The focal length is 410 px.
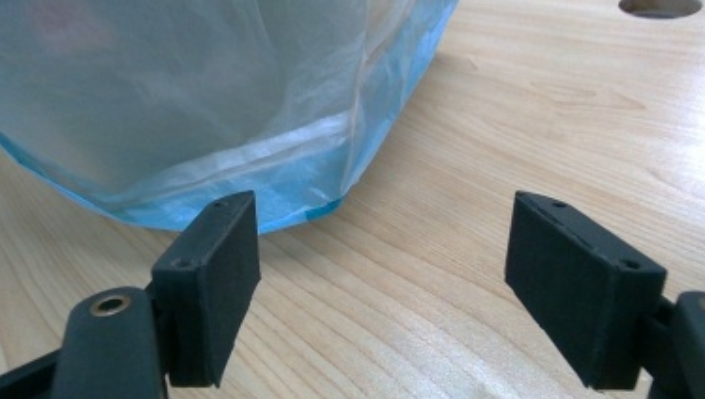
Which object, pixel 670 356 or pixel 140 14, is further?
pixel 140 14

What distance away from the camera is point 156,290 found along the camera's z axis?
0.069 metres

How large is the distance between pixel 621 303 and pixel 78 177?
0.208 metres

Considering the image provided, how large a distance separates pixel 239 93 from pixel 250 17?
31 millimetres

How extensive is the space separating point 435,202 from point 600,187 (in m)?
0.075

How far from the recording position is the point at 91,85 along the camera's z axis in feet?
0.493

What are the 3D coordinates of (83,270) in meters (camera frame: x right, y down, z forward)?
(-0.136, 0.036, 0.204)

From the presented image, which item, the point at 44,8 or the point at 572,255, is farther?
the point at 44,8

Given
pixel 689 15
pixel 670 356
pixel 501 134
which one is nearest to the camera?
pixel 670 356

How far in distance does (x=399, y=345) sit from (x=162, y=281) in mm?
105

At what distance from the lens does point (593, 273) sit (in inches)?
2.85

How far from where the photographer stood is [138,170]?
0.185 metres

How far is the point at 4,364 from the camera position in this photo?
173 millimetres

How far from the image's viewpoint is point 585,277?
75 millimetres

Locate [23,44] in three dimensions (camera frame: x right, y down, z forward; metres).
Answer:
(-0.111, -0.052, 0.135)

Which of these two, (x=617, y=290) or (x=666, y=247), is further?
(x=666, y=247)

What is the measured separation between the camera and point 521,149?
0.214 metres

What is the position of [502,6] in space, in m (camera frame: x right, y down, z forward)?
(0.124, -0.159, 0.336)

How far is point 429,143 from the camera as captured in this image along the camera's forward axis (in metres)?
0.229

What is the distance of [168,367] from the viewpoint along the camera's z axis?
71mm

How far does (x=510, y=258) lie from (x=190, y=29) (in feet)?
0.429

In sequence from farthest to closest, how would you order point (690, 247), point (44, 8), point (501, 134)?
point (501, 134) > point (690, 247) > point (44, 8)

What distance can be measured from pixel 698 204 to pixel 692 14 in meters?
0.194
